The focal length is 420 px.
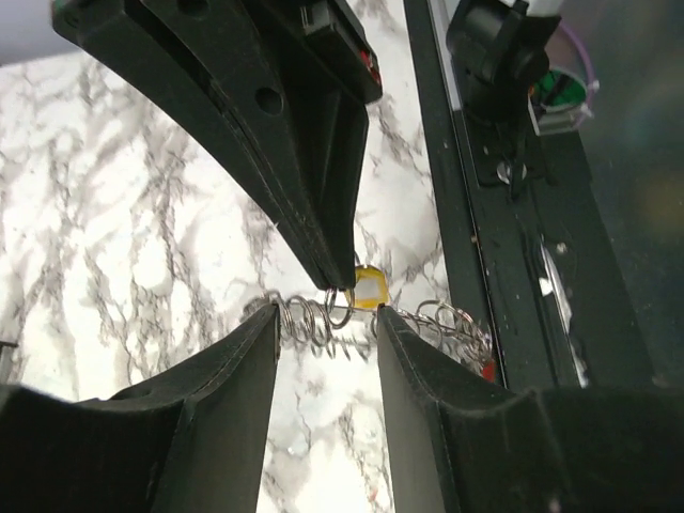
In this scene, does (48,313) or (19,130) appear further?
(19,130)

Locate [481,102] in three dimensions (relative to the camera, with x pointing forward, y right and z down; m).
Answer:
(0.447, 0.147, -0.171)

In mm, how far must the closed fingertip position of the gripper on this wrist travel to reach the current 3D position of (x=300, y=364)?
282

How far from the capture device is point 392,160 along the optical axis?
48.5 cm

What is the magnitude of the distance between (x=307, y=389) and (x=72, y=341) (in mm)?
281

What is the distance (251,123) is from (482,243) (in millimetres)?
343

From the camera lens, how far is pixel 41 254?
0.520 meters

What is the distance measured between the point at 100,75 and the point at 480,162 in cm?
57.2

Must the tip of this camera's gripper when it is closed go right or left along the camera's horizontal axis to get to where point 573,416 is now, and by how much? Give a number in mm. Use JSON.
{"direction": "right", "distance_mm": 24}

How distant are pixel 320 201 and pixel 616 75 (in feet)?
1.604

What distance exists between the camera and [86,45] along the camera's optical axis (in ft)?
0.390

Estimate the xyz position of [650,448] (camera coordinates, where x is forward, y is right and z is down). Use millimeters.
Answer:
(30, 22, 14)

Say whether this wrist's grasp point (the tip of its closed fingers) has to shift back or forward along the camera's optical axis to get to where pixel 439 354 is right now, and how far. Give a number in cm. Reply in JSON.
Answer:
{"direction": "back", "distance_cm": 5.1}

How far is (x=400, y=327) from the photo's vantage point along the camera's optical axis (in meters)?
0.119

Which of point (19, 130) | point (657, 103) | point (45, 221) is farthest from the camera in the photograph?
point (19, 130)

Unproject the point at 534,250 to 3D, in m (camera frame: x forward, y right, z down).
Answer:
(0.418, 0.191, -0.011)

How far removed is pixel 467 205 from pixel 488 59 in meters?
0.151

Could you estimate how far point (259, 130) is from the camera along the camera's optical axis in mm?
138

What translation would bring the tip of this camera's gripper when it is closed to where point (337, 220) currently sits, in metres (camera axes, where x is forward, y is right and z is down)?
(0.021, 0.003, -0.035)

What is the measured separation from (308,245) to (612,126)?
0.445m

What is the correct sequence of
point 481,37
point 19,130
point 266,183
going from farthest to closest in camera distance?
1. point 19,130
2. point 481,37
3. point 266,183

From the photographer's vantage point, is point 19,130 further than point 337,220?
Yes

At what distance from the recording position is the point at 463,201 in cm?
46.7

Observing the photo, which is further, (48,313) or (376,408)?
(48,313)

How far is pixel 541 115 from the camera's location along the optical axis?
480mm

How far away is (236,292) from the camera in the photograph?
45.7cm

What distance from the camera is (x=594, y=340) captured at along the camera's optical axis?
1.238ft
